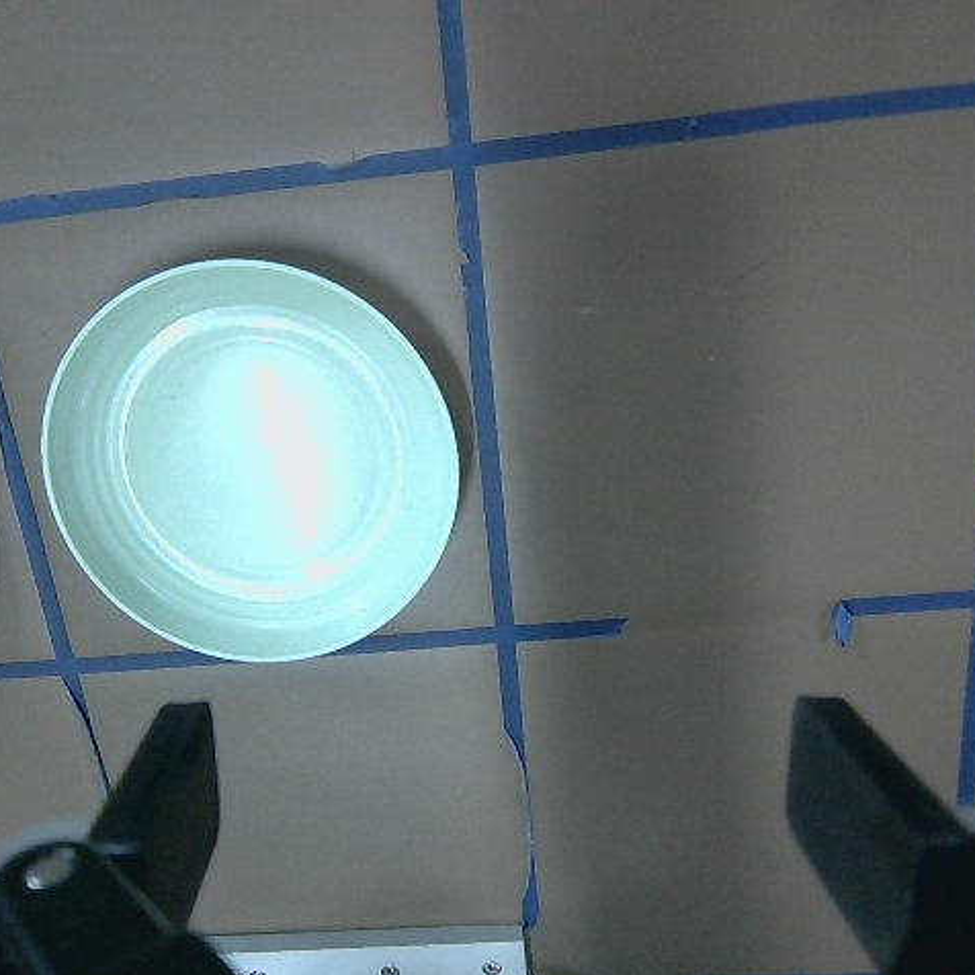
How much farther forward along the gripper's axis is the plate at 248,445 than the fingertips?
30.6 cm
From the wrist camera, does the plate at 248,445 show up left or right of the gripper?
Left
